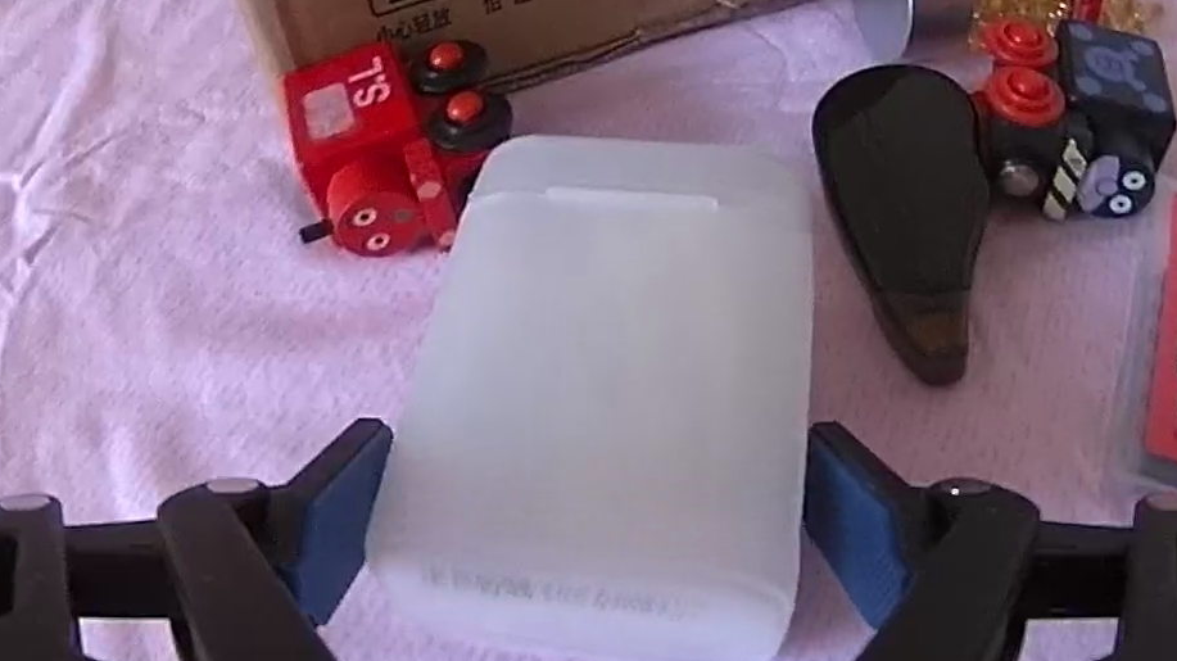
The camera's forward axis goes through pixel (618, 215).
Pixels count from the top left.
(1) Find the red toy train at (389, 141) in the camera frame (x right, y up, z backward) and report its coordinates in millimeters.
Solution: (-45, 15, -205)
